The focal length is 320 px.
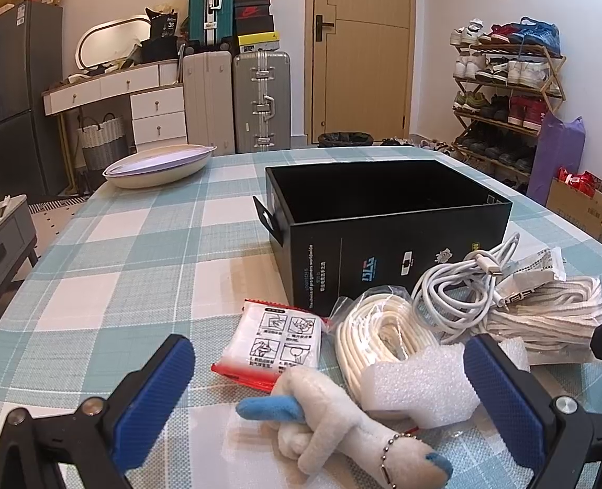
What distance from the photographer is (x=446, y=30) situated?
1.834 metres

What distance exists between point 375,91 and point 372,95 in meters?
0.037

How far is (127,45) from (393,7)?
202.1 centimetres

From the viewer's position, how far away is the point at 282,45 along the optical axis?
2.066 meters

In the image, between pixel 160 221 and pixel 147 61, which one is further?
pixel 147 61

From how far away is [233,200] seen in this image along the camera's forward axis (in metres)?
0.406

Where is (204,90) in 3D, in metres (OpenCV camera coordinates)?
(-0.592, -0.907, 1.703)

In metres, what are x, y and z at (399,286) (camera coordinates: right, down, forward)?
(0.065, 0.028, 0.204)

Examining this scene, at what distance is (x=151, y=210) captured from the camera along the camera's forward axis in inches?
15.43

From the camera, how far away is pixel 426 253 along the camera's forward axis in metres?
0.212

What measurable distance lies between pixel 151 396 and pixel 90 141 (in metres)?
2.161

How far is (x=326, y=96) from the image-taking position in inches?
92.00

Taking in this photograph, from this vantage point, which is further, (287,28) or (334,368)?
(287,28)

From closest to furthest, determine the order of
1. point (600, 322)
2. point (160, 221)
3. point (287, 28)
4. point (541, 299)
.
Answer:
point (600, 322) → point (541, 299) → point (160, 221) → point (287, 28)

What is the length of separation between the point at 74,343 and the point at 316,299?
186 mm

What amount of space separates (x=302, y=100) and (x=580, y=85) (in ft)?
6.330

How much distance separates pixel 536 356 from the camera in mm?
150

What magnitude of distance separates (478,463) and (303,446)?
0.291 ft

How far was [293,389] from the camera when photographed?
0.132 m

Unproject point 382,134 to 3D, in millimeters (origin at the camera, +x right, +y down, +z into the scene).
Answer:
(690, -955, 2599)

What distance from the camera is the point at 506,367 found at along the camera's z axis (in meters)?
0.073

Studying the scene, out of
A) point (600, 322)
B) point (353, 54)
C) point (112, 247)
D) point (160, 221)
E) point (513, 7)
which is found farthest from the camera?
point (353, 54)

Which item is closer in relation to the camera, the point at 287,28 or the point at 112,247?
the point at 112,247
